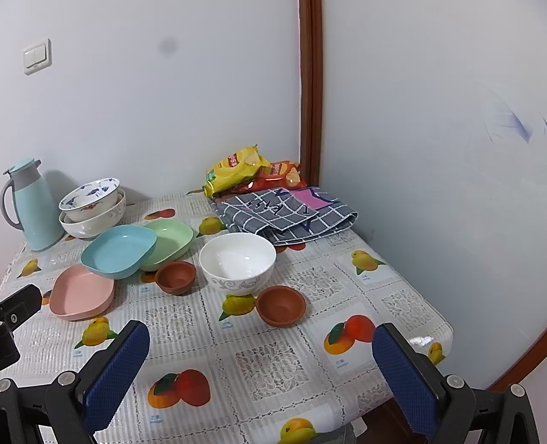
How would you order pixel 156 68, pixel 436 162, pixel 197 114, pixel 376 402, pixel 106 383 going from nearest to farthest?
pixel 106 383 → pixel 376 402 → pixel 436 162 → pixel 156 68 → pixel 197 114

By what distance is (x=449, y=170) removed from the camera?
425mm

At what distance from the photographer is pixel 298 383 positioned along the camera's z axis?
276mm

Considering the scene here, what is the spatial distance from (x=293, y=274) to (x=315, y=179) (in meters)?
0.516

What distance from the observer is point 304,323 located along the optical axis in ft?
1.183

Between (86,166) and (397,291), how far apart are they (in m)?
0.820

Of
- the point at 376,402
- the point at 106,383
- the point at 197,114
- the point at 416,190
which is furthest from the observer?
the point at 197,114

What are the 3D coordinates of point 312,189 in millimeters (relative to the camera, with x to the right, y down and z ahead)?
(101, -86, 671)

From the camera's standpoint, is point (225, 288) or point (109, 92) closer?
point (225, 288)

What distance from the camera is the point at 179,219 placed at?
24.33 inches

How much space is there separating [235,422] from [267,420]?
0.121 ft

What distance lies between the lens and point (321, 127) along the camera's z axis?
0.806m

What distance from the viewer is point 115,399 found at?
2.53 inches

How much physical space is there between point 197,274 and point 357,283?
0.280m

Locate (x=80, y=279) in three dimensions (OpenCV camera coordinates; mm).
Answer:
(-378, 104, 404)

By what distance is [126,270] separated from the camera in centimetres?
37.2

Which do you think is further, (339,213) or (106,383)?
(339,213)

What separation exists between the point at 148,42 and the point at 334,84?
0.537 meters

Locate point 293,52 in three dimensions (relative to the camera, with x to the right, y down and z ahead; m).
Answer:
(0.069, -0.541, 0.710)

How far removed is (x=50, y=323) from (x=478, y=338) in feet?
2.734

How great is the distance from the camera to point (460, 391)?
0.055 meters

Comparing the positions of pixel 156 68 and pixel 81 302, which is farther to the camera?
pixel 156 68

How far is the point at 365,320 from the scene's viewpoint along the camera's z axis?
356mm
